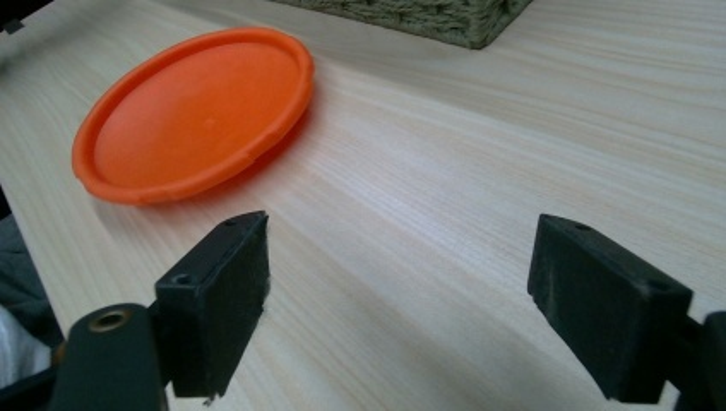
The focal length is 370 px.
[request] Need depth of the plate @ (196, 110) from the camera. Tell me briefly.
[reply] 241 millimetres from the camera.
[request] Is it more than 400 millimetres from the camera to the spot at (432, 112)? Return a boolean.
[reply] false
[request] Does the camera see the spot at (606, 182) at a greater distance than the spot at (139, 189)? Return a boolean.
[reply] false
